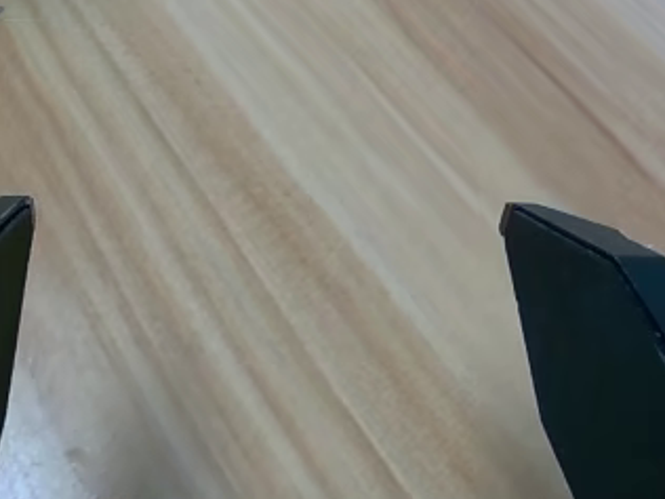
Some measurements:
The distance between the lens and the spot at pixel [360, 11] is 243 mm.
In camera coordinates, the spot at pixel [451, 127] has a depth of 228 mm.
The camera depth at the spot at pixel [9, 34] is 215 mm.
